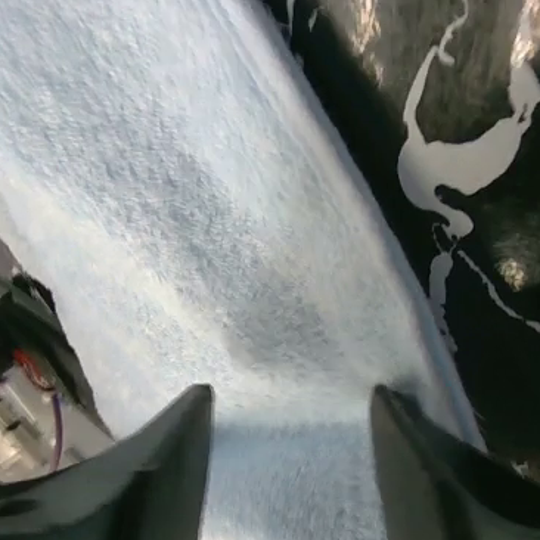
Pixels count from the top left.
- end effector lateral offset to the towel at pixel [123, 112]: Left 3.9 centimetres.
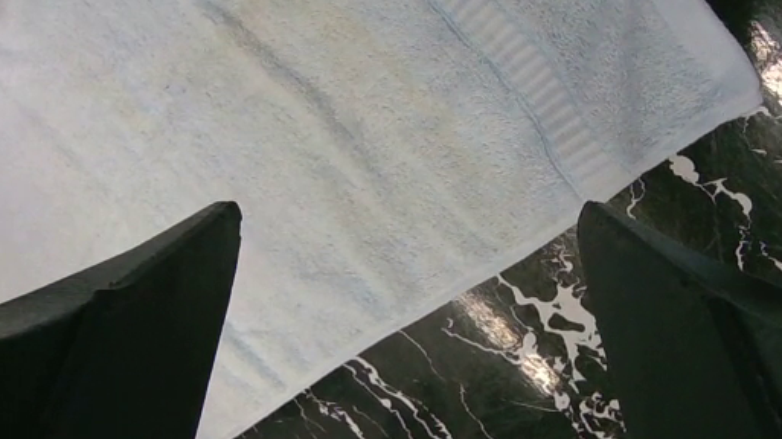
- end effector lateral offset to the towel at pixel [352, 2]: Left 2.6 centimetres.
